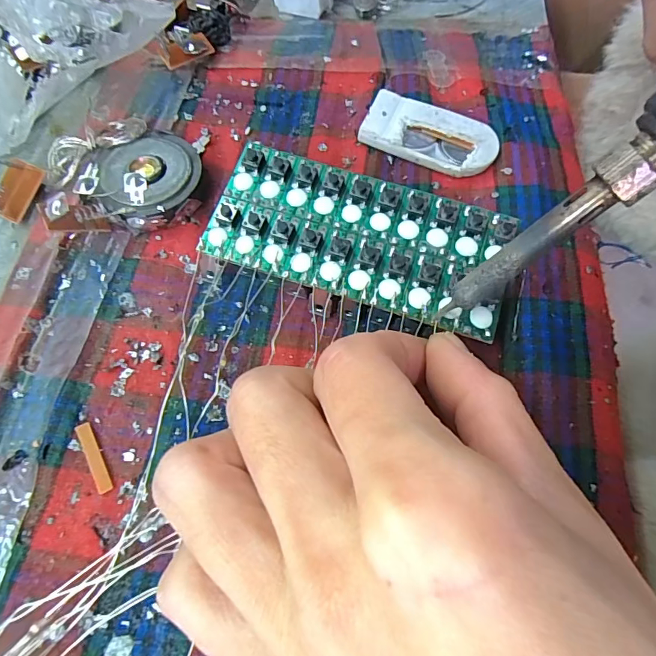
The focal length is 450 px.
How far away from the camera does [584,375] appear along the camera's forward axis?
0.137 metres

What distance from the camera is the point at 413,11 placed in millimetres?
216

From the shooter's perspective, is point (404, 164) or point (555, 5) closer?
point (404, 164)

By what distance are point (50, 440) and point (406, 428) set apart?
0.111 m

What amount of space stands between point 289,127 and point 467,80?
7.8cm

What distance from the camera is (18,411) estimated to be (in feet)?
0.443

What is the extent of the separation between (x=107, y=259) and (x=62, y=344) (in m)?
0.033

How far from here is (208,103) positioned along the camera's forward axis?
188 mm

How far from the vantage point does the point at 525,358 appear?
0.458ft

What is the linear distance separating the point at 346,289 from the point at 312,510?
0.076 metres

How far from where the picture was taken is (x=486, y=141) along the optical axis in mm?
168

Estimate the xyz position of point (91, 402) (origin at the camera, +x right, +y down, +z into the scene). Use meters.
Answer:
(-0.072, 0.022, 0.136)

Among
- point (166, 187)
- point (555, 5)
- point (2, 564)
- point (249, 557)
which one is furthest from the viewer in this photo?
point (555, 5)

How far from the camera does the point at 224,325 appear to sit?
14.7cm

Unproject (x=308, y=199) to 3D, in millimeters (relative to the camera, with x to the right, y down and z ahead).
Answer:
(-6, -42, 148)

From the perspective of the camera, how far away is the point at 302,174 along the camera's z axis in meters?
0.146

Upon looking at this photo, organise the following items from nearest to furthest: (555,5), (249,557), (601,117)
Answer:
(249,557) → (601,117) → (555,5)

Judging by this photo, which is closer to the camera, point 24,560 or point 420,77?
point 24,560

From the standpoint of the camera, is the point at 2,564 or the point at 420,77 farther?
the point at 420,77

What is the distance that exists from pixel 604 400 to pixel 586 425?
0.037ft

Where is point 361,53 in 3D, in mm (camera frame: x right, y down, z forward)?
(15, -121, 197)

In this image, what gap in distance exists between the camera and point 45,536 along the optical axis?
0.122 m

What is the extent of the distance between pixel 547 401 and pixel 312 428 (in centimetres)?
8.1
